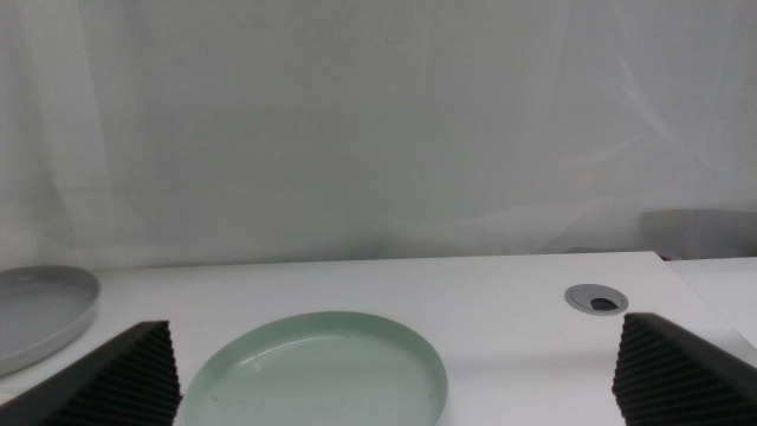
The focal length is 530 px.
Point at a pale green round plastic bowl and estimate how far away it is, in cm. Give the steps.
Location: (335, 368)
Opposite edges: (201, 368), (444, 368)
Size in pixels = 444 - 201 = 243 px
Real size ≈ 18.4 cm
Distance = focal length · real size / size in pixels = 530 · 18.4 / 243 = 40.1 cm
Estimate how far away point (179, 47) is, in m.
0.526
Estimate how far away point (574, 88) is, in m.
0.572
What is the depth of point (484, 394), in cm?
39.6
